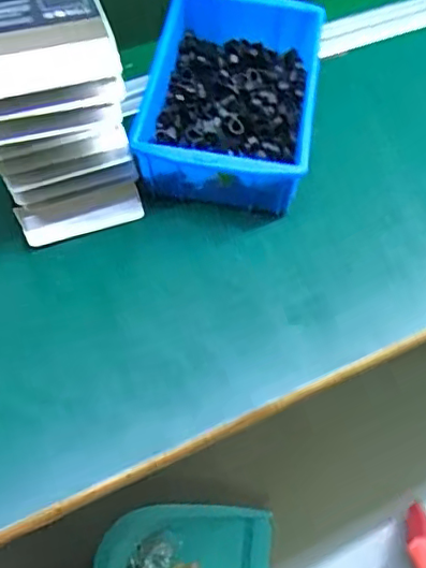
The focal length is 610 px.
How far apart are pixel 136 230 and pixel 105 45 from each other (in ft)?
0.513

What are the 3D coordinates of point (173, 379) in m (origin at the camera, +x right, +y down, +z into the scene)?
(-0.028, 0.068, 0.434)

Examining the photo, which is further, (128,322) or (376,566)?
(376,566)

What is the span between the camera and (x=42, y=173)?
435 millimetres

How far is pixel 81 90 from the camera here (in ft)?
1.195

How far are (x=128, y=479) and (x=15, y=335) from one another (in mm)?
131

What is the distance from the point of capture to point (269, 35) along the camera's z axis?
1.852ft

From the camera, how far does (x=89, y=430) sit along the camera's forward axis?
41.6cm

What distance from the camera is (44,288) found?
46.0 cm

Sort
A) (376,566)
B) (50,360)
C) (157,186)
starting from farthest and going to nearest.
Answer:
(376,566)
(157,186)
(50,360)

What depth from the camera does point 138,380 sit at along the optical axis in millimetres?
433

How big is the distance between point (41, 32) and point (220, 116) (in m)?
0.190

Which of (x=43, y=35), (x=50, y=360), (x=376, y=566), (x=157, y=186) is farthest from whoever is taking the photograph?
(x=376, y=566)

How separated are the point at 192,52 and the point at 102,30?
194 millimetres

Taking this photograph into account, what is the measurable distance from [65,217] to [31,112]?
0.139m

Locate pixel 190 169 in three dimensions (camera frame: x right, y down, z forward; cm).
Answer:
(-1.7, -8.8, 47.0)

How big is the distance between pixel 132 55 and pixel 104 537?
64.4cm

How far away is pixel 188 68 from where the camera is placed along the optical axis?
547 millimetres

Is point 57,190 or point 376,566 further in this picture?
point 376,566

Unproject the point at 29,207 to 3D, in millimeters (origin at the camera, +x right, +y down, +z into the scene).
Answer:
(-139, -58, 470)

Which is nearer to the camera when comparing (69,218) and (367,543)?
(69,218)

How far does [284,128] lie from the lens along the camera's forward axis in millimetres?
497

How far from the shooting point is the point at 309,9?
540 millimetres
